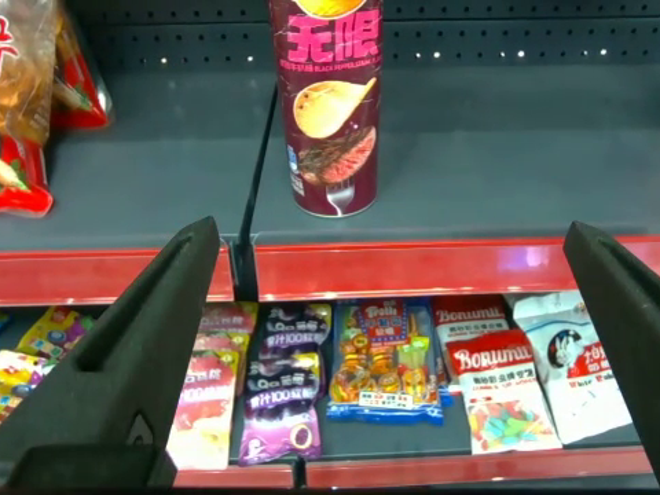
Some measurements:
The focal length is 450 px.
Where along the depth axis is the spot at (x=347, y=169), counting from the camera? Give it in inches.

Around 11.8 in.

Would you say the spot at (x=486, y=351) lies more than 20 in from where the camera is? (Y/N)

Y

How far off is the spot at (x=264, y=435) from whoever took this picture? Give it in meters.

That's 0.615 m.

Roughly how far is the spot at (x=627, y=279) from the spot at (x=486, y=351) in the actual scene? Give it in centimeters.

60.5 cm or so.

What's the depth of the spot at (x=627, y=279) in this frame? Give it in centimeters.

Close to 9.4 cm.

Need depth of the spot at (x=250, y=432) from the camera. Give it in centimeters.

The depth is 62.1 cm.

